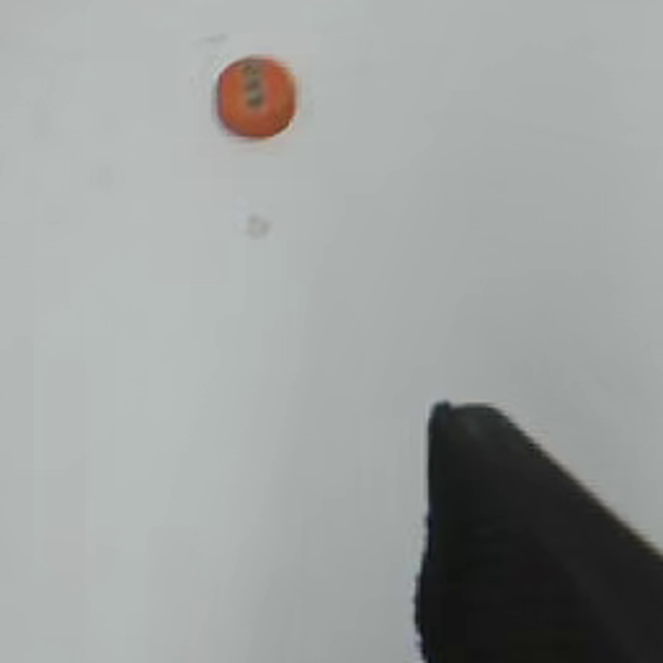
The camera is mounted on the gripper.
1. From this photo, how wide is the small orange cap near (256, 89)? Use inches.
A gripper closing on the small orange cap near (256, 89) needs an opening of about 1.1 inches.
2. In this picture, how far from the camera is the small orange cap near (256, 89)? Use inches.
Relative to the camera, the small orange cap near (256, 89) sits at a depth of 18.0 inches.
